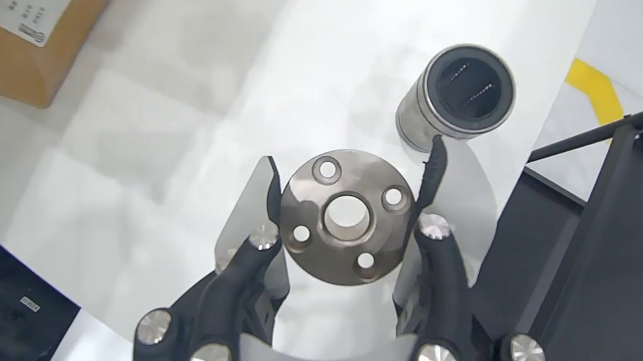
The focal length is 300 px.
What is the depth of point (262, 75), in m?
0.238
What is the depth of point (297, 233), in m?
0.113
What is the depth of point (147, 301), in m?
0.216
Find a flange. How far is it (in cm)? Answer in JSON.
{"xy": [310, 202], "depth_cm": 11.2}
